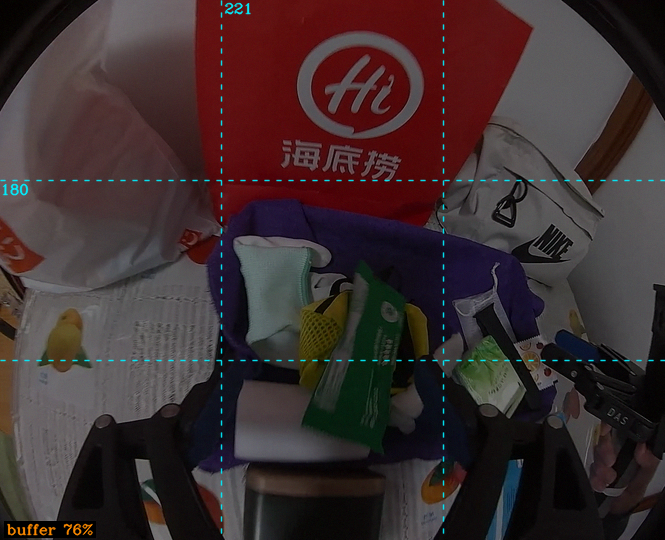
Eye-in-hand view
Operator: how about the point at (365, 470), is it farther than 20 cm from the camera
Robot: nope
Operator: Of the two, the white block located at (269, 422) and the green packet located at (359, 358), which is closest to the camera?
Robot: the white block
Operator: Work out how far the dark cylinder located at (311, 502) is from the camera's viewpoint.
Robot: 9.2 cm
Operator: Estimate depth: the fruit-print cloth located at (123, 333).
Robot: 16.5 cm
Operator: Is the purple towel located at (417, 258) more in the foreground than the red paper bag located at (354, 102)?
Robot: nope
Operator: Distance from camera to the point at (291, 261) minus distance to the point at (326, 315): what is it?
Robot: 3.2 cm
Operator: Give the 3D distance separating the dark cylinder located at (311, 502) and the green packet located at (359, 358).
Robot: 9.0 cm
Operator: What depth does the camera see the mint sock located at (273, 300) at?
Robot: 18.0 cm
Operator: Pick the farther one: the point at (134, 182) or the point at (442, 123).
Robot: the point at (442, 123)
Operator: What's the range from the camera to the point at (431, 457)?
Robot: 14.6 cm
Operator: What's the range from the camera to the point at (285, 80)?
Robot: 13.3 cm
